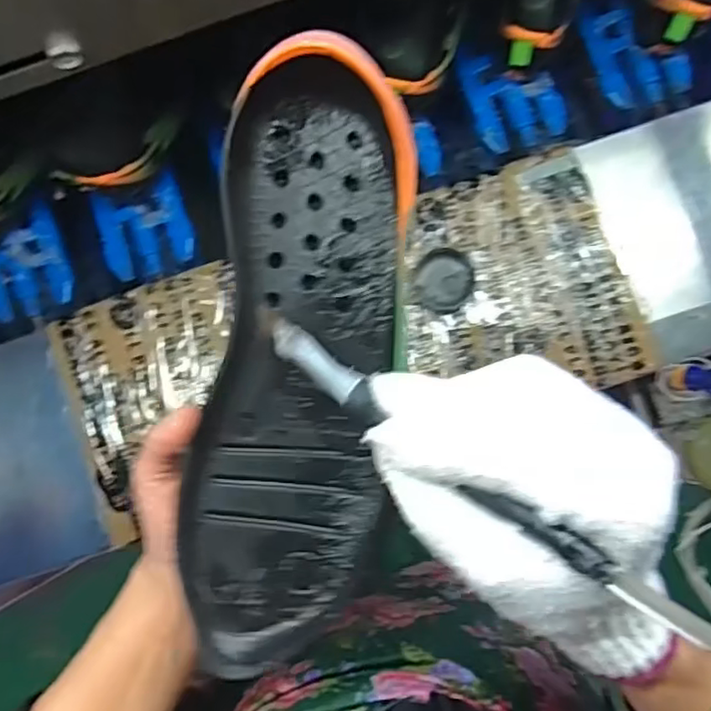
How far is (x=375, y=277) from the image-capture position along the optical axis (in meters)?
0.288

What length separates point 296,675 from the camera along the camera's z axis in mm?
383

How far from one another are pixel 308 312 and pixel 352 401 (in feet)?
0.176

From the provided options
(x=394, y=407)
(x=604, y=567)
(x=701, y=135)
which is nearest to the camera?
(x=604, y=567)

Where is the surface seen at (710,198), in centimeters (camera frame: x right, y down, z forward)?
(69.4, -30.7, 124.6)

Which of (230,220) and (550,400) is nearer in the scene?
(550,400)

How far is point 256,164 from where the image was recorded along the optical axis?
0.910 ft

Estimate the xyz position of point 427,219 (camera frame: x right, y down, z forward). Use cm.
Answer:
(7.2, -13.8, 64.3)

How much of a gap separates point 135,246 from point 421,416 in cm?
55.3

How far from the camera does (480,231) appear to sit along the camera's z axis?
0.640 metres

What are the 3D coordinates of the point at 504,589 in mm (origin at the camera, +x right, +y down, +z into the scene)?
(54, 84, 230)

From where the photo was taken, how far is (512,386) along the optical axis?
0.811 feet

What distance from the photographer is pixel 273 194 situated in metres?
0.283

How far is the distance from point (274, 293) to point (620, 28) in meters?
0.599

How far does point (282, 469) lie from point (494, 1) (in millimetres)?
589

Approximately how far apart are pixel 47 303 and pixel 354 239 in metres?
0.534

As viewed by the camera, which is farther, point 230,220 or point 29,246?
point 29,246

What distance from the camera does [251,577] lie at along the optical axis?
30.2 cm

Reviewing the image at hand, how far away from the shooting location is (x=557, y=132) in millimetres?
684

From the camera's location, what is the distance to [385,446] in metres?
0.229

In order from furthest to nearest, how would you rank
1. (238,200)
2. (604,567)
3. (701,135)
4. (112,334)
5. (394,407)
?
(701,135) > (112,334) > (238,200) > (394,407) > (604,567)

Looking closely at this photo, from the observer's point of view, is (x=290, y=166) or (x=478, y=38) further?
(x=478, y=38)

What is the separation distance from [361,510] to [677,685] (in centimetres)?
15.5
